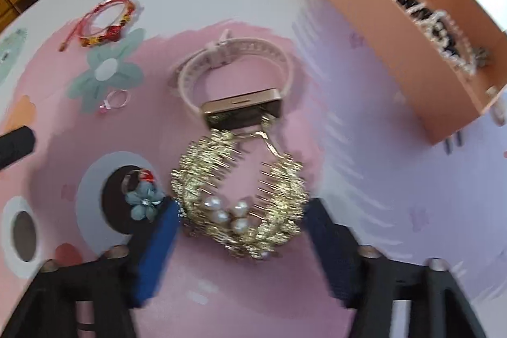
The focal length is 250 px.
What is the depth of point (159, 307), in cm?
11.4
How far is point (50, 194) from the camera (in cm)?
14.1
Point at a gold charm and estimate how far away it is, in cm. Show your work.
Pixel: (209, 157)
Edges: (196, 141), (286, 242)
Size in the image = √((286 - 196)² + (242 - 141)²) = 135 px
Actual size ≈ 7.5 cm
Depth = focal length × actual size / size in the image = 250 × 7.5 / 135 = 13.9 cm
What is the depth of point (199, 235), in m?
0.13
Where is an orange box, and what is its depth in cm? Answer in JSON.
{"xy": [445, 87], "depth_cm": 10.4}
